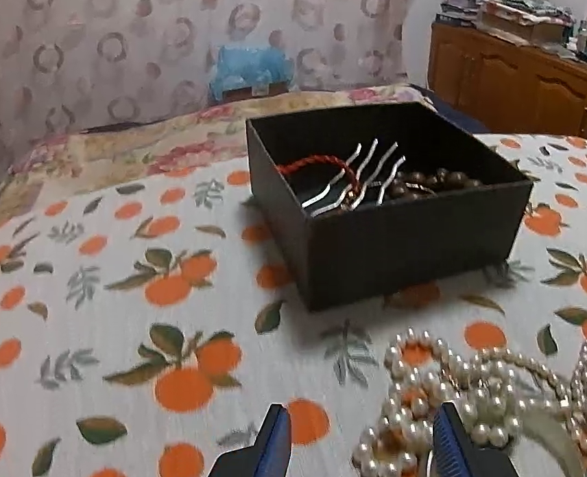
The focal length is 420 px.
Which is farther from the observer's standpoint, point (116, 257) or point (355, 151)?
point (355, 151)

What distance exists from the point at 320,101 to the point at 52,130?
137.8cm

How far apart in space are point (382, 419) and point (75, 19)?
6.932ft

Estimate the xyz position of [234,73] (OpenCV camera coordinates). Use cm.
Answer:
(-30.4, -79.9, 191.8)

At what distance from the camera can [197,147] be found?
115.2 centimetres

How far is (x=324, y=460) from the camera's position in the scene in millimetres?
144

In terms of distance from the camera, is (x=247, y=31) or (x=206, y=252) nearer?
(x=206, y=252)

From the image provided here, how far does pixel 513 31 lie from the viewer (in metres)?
1.518

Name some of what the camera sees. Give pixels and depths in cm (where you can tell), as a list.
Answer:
- box [399,248]: 19.6 cm
- pearls [433,392]
- silvery wavy-pronged hair fork [364,165]: 27.1 cm
- cloth [104,324]: 20.9 cm

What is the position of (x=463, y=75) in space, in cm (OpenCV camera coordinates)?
(81.7, -86.4, 191.8)

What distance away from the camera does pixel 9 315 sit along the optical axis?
8.66 inches

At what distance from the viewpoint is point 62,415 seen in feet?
0.537

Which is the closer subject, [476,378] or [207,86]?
[476,378]

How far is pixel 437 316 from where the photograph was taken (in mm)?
200

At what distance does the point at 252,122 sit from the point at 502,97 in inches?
70.19

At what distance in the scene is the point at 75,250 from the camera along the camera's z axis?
26.7 centimetres

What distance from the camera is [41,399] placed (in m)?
0.171

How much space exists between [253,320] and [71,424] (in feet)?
0.339
